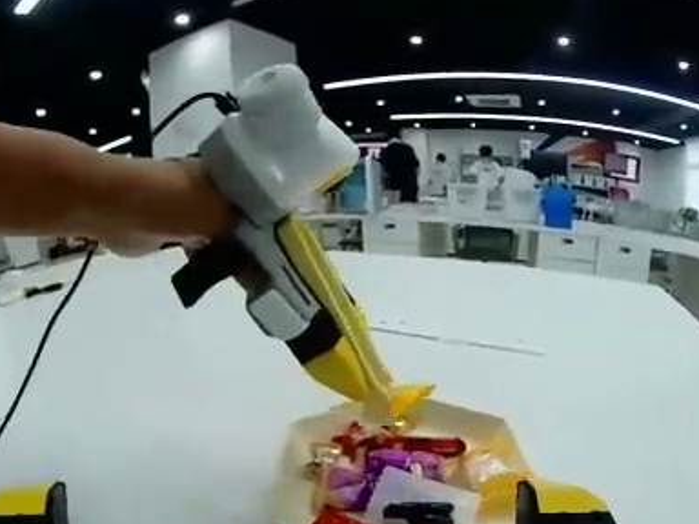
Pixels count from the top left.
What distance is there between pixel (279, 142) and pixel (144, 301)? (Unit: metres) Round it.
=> 0.79 metres.
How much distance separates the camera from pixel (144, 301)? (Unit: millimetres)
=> 820 millimetres.
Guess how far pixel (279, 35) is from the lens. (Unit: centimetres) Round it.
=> 354 centimetres.
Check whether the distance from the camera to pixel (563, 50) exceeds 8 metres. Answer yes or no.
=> No.
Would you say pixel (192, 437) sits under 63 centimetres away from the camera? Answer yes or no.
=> Yes.
